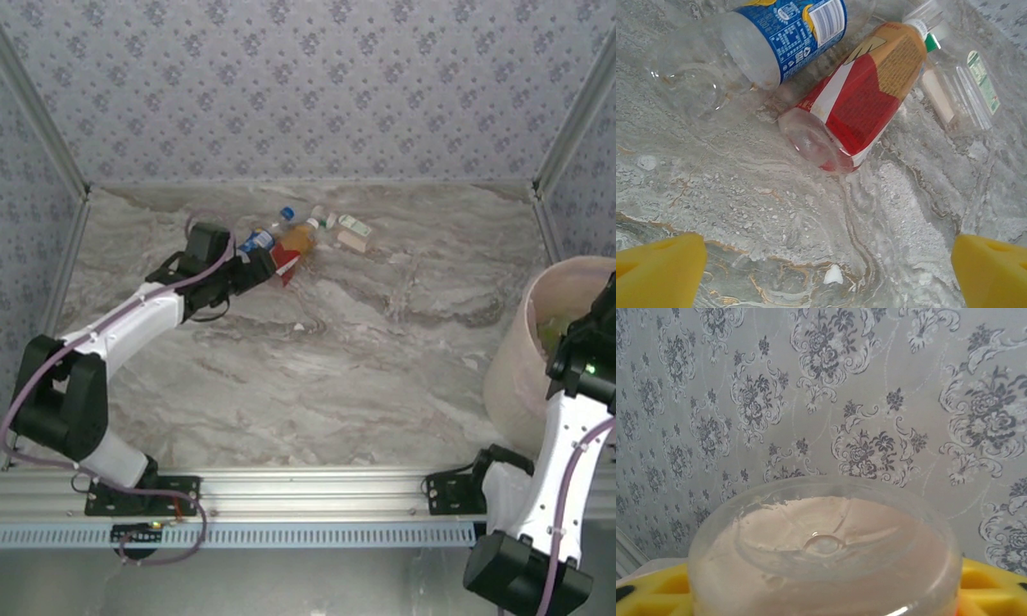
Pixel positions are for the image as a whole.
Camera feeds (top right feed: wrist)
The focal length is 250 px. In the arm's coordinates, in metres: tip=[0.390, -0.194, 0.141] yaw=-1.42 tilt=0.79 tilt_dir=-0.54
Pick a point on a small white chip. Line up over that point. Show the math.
Small white chip: at (833, 274)
Spot straight below the gripper: (743, 217)
Offset right in the picture: about 0.083 m
Offset up in the picture: about -0.057 m
Picture right, in the arm's axes = (cos(yaw), sin(yaw)) = (cos(-1.42), sin(-1.42)) = (0.150, -0.989)
Picture up, in the arm's axes = (-sin(yaw), cos(yaw)) = (0.989, 0.150)
Move = offset right * picture right + offset up * picture up = 0.083 * (0.150, -0.989) + (-0.057) * (0.989, 0.150) = (-0.044, -0.091) m
New position = tip + move = (0.390, -0.194) + (-0.044, -0.091) = (0.346, -0.285) m
Distance to move = sqrt((-0.044)^2 + (-0.091)^2) = 0.101 m
Lined up already (within 0.02 m)? 0.101 >= 0.02, so no
